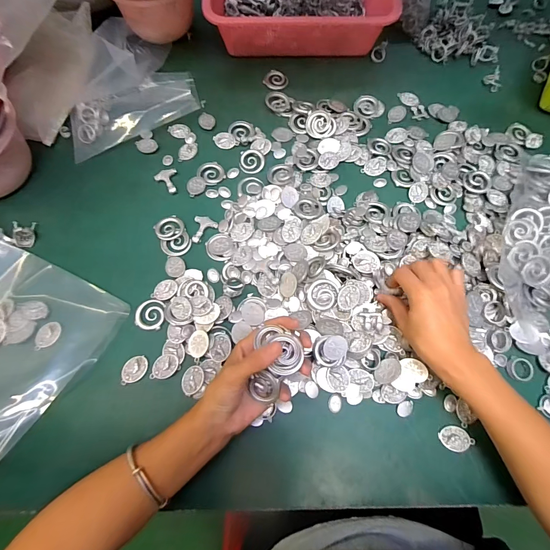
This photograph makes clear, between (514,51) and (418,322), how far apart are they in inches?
22.50

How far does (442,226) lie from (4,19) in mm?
641

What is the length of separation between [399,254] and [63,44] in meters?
0.595

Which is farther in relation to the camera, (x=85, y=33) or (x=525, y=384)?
(x=85, y=33)

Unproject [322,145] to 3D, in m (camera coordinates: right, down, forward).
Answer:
(0.070, -0.191, 0.489)

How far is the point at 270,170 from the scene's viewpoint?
1.586ft

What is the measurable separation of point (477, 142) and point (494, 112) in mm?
78

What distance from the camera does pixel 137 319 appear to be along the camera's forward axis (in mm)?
406

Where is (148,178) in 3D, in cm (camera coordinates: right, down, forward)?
(-18.3, -13.9, 48.0)

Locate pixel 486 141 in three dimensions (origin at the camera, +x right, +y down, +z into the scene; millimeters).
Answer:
(326, -205, 509)

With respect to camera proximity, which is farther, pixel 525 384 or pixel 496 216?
pixel 496 216

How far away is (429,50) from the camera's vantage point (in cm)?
57.1

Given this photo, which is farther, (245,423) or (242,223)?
(242,223)

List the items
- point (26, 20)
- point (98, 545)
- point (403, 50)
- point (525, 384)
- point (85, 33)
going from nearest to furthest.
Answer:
point (98, 545) < point (525, 384) < point (26, 20) < point (85, 33) < point (403, 50)

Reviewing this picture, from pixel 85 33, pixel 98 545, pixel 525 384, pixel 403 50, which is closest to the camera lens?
pixel 98 545

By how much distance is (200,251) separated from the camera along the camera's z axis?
440 millimetres

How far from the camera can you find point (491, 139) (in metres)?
0.512

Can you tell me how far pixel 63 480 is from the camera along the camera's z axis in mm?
360

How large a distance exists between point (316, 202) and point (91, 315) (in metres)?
0.323

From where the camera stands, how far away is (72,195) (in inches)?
18.49

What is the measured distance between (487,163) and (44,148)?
654mm

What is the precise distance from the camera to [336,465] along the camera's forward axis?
1.174 ft

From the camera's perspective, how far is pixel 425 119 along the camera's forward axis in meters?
0.524
